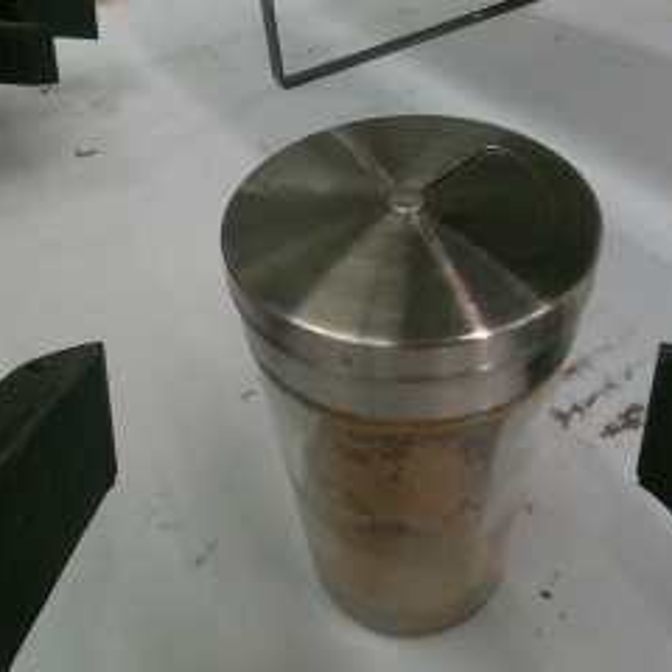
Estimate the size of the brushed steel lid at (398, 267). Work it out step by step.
True span ≈ 4.3 cm
Endpoints: (228, 267), (592, 267)
Span in pixels = 592 - 228 = 364 px
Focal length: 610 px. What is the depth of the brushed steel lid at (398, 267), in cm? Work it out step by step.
Distance from the camera = focal length * true span / span in pixels = 610 * 4.3 / 364 = 7.2 cm
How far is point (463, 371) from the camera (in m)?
0.067
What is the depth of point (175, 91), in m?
0.351
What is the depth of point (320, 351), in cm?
6.9
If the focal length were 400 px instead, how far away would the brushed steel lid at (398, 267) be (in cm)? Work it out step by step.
Distance from the camera = focal length * true span / span in pixels = 400 * 4.3 / 364 = 4.7 cm
